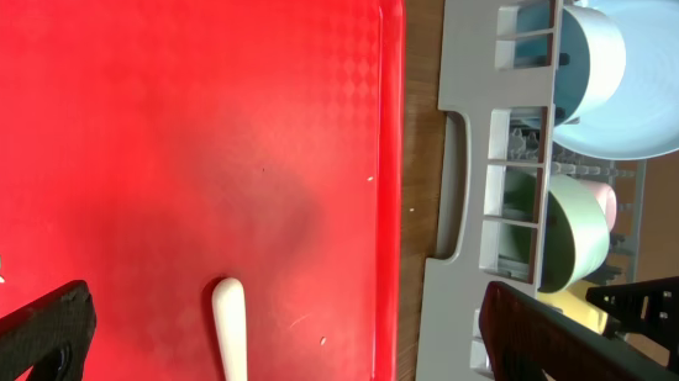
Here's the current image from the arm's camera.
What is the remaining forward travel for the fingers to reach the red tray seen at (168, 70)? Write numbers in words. Six inches.
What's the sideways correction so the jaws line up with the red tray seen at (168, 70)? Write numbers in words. Three inches left.
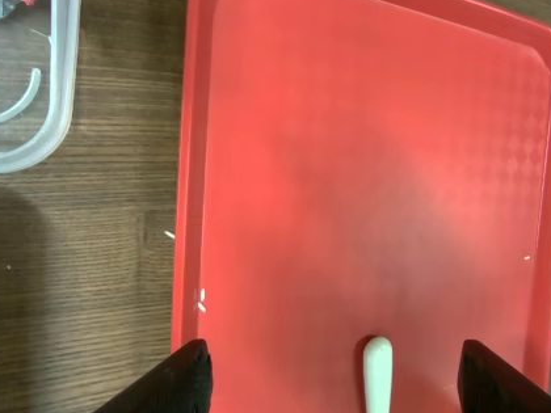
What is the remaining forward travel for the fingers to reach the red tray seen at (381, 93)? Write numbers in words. Eight inches.
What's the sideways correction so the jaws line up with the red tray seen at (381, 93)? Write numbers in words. One inch right.
